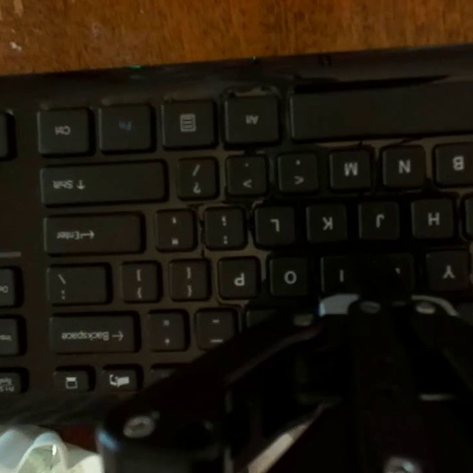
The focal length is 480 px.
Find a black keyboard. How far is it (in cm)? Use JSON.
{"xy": [108, 211], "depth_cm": 18.3}
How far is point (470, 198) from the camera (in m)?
0.171
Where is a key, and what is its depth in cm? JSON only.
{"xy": [93, 334], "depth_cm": 18.2}
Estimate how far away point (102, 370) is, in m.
0.185
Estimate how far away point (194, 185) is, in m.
0.179
